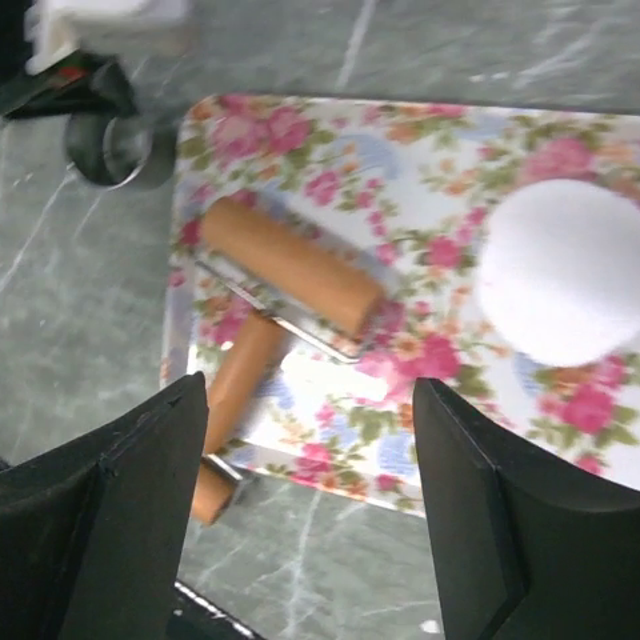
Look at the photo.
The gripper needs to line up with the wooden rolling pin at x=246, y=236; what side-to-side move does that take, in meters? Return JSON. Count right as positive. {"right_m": -0.042}
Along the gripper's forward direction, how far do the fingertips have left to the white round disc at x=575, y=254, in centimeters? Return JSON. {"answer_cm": 12.0}
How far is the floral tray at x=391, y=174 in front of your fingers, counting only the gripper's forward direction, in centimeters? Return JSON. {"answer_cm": 17.6}
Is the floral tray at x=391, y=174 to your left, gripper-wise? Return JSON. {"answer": false}
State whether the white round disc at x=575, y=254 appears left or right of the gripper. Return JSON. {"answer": "right"}
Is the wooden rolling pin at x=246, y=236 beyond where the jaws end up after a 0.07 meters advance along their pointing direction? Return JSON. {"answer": true}
